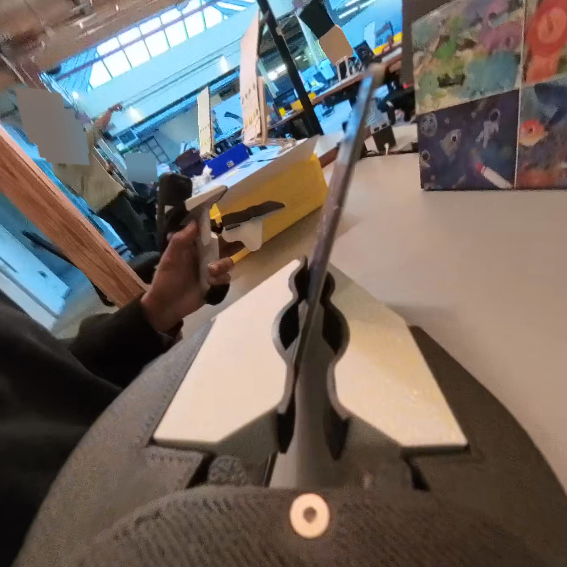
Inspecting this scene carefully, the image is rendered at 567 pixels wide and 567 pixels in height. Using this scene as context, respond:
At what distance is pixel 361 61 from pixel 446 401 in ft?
10.46

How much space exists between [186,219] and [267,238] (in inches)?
12.05

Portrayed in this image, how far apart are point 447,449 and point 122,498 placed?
2.32 inches

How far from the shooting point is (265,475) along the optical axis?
25.3 cm

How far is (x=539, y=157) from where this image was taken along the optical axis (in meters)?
0.34

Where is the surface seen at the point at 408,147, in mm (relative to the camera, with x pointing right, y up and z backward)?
(288, 309, -724)

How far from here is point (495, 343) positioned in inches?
9.20

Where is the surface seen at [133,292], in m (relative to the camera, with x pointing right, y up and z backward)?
(-0.885, -0.054, -2.059)

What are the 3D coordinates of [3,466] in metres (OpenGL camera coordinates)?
(-0.184, -0.121, -0.233)

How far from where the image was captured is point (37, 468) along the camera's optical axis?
249 mm

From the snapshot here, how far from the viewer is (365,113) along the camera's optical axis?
9.7 cm

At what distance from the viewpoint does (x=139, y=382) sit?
0.263ft

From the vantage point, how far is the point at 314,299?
0.12 metres

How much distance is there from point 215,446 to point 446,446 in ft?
0.15

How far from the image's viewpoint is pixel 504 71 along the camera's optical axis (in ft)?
1.15

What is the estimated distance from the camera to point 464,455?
0.06 metres
